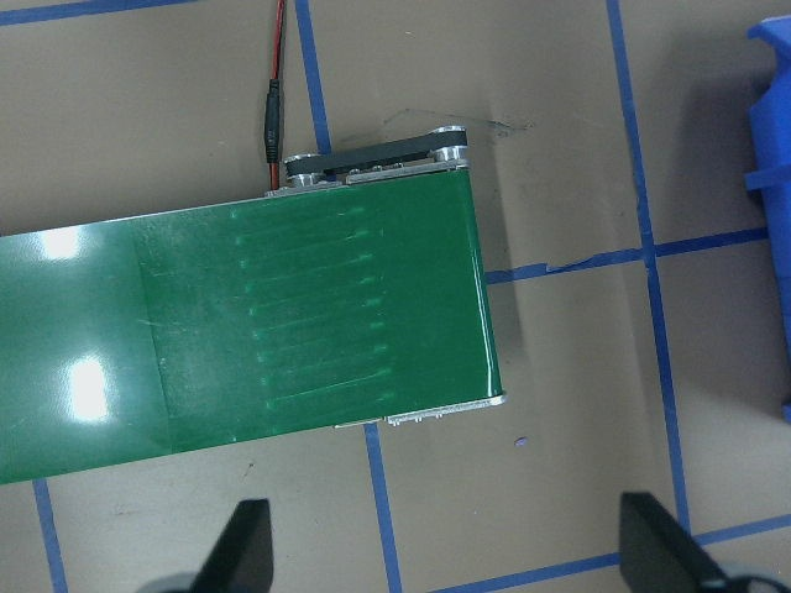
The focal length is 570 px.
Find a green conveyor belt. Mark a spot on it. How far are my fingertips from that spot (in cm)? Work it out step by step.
Where the fingertips would meet: at (441, 507), depth ≈ 16.0 cm
Green conveyor belt: at (186, 330), depth ≈ 35.7 cm
Forward = object depth − fingertip depth = 35.7 − 16.0 = 19.7 cm
Right of the fingertips ≈ -14.7 cm
Down from the fingertips ≈ -3.6 cm
Distance = √(forward² + right² + down²) = √(19.7² + (-14.7)² + (-3.6)²) = 24.8 cm
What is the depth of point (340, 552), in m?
0.44
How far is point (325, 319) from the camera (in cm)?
36.4
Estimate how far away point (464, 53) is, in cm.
43.2
